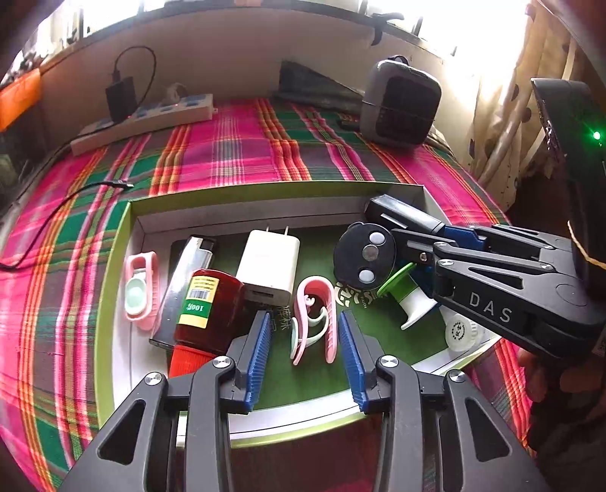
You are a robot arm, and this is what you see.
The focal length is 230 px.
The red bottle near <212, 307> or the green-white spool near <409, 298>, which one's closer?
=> the red bottle
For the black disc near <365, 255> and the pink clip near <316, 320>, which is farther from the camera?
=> the black disc
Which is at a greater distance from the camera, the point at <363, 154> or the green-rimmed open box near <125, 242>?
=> the point at <363, 154>
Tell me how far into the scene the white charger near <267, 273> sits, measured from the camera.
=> ~5.0 in
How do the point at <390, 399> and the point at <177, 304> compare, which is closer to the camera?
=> the point at <390, 399>
